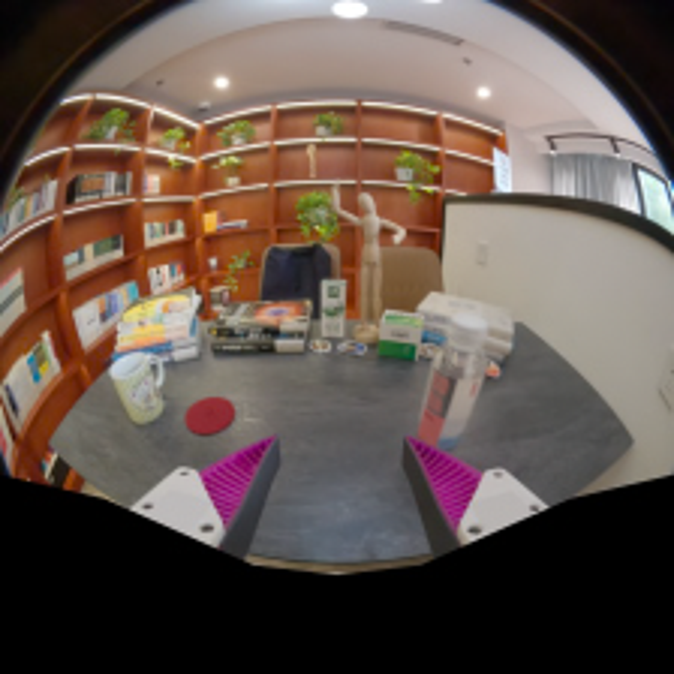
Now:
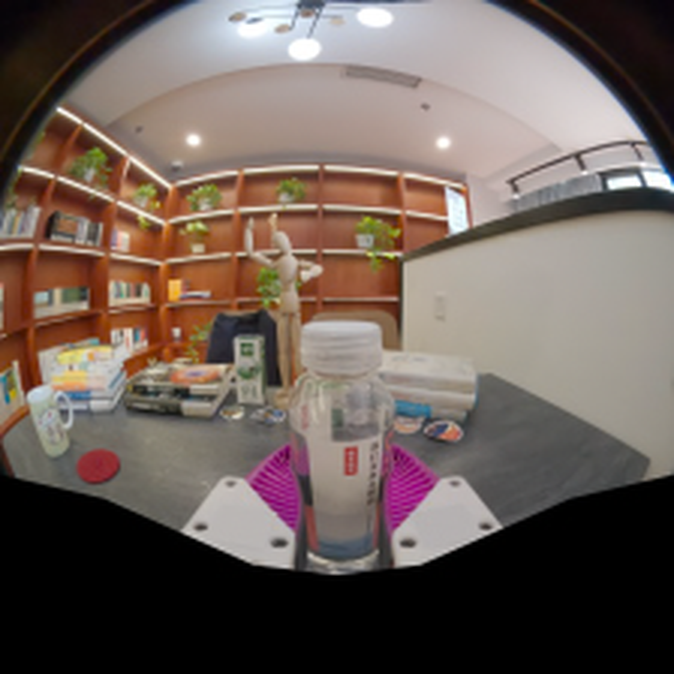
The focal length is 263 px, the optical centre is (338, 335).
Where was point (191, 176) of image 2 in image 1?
[220, 113]
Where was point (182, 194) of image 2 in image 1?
[212, 131]
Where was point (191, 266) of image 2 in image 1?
[226, 198]
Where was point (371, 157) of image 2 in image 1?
[410, 96]
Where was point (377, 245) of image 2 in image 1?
[416, 179]
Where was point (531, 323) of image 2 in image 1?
[559, 290]
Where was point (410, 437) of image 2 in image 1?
hidden
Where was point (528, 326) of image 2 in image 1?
[556, 291]
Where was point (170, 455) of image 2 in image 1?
[280, 390]
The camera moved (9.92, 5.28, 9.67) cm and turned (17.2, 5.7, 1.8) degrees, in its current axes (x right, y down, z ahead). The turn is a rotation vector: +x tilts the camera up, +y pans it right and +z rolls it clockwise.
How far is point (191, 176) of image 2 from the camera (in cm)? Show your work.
Same point in image 1: (220, 113)
Lens distortion: too large to triangulate
Depth by eye ≈ 202.5 cm
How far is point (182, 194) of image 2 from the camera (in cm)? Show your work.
Same point in image 1: (212, 131)
Lens distortion: too large to triangulate
Depth by eye ≈ 217.1 cm
